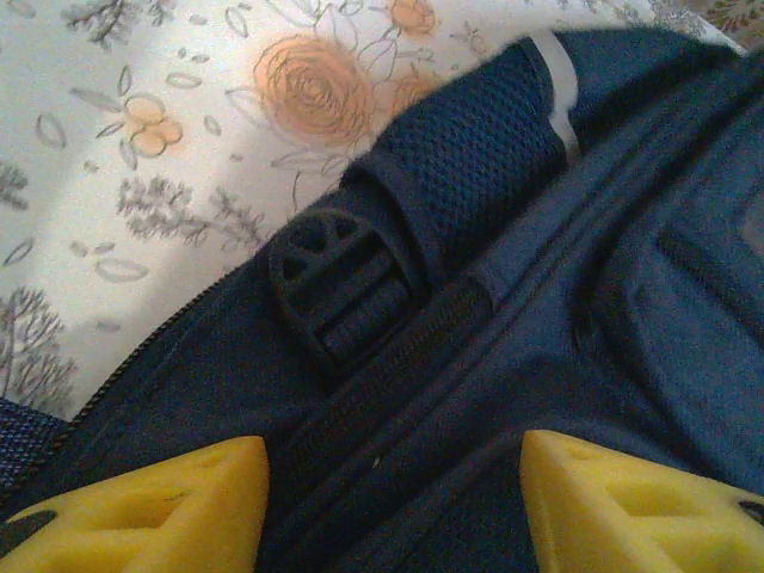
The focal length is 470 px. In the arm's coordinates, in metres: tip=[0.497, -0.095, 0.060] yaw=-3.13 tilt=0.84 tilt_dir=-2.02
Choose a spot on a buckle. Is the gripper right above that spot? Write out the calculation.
Buckle: pixel (342, 293)
Spot straight below the gripper: (391, 456)
Offset right in the picture ≈ -0.009 m
Offset up in the picture ≈ 0.036 m
Picture right, in the arm's axes = (cos(yaw), sin(yaw)) = (cos(-3.13), sin(-3.13)) = (-1.000, -0.012)
Picture up, in the arm's axes = (-sin(yaw), cos(yaw)) = (0.012, -1.000)
Move = offset right · picture right + offset up · picture up = -0.009 · (-1.000, -0.012) + 0.036 · (0.012, -1.000) = (0.009, -0.036) m
Target = tip + move = (0.497, -0.095) + (0.009, -0.036) = (0.506, -0.131) m
Distance to move = √(0.009² + (-0.036)²) = 0.037 m
Lined up (within 0.02 m)? 0.037 ≥ 0.02, so no
